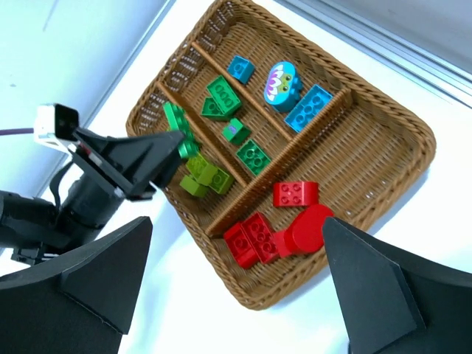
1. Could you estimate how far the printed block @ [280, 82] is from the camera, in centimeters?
39.8 centimeters.
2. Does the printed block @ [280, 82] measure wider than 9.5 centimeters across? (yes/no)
No.
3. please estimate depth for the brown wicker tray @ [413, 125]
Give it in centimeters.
29.5 centimeters.
